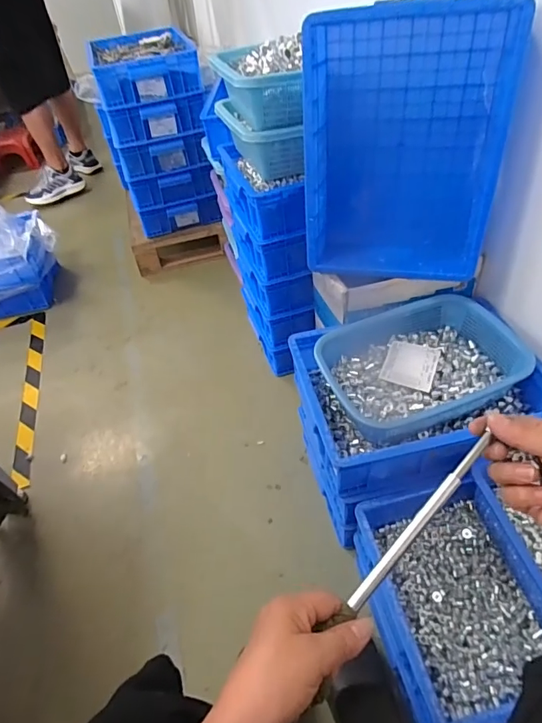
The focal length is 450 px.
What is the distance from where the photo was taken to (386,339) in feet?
2.959

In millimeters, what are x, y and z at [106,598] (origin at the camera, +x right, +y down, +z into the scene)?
(-322, 464, 878)

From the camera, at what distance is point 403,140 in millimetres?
816

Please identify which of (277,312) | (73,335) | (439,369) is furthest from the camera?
(73,335)

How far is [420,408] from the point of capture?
0.752m

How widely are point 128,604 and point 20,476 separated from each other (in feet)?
1.436

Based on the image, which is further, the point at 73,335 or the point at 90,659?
the point at 73,335

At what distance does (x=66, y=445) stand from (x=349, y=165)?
0.937 m

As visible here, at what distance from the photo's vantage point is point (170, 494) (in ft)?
3.350

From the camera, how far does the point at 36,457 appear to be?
1.114 metres

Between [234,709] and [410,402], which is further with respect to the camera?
[410,402]

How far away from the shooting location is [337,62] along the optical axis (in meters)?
0.758

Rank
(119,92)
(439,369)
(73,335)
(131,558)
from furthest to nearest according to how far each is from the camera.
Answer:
(73,335)
(119,92)
(131,558)
(439,369)

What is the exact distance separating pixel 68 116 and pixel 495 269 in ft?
7.075

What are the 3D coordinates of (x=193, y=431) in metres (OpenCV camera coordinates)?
(-0.197, 0.178, 1.135)

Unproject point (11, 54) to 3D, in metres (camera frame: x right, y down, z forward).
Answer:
(-1.048, -1.239, 1.810)

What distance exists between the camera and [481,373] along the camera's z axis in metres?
0.820

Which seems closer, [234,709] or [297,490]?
[234,709]

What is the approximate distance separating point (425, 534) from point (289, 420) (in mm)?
448

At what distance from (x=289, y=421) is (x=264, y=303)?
0.986ft

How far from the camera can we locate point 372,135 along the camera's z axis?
32.56 inches

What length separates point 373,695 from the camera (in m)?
0.643

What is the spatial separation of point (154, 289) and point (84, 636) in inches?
41.28
